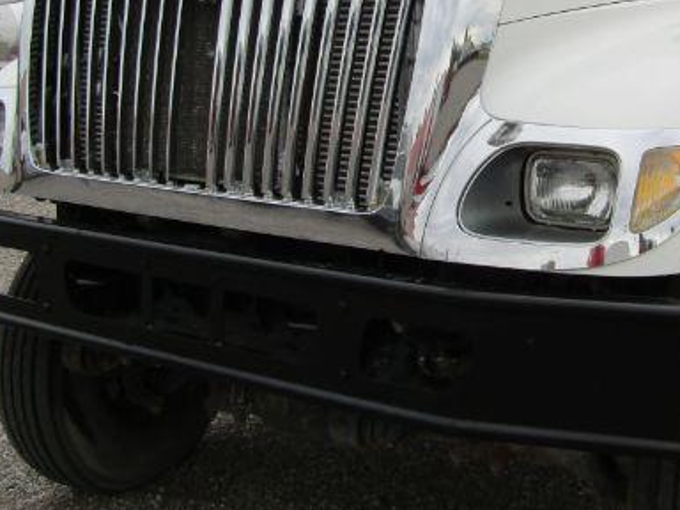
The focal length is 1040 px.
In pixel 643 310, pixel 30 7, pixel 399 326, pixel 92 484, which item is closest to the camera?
pixel 643 310

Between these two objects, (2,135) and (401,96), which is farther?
(2,135)

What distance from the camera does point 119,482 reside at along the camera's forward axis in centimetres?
340

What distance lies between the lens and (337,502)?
332cm

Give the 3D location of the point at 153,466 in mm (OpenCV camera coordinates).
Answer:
(-596, 677, 3499)

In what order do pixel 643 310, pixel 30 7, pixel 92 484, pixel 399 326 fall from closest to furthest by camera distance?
pixel 643 310 < pixel 399 326 < pixel 30 7 < pixel 92 484

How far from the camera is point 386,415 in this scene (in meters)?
1.98

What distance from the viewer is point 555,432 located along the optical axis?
1.86m

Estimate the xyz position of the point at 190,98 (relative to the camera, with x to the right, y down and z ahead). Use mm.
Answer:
(-340, -360, 2385)

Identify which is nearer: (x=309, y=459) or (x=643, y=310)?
(x=643, y=310)

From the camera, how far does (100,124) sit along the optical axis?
258 cm

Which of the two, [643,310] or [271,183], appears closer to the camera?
[643,310]

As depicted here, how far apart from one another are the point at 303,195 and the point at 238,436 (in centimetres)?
191

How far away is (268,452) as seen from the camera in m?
3.71

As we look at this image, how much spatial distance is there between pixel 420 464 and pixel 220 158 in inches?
64.3

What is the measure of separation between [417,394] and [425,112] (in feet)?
1.74

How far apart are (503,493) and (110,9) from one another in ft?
6.23

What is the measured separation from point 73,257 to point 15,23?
51.7ft

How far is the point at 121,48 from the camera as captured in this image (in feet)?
8.19

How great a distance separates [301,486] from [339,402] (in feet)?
4.84

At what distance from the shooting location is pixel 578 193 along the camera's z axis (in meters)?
1.88

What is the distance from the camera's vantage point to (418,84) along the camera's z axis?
1.97m

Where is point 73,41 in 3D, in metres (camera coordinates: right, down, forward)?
(-0.66, -0.54, 2.63)
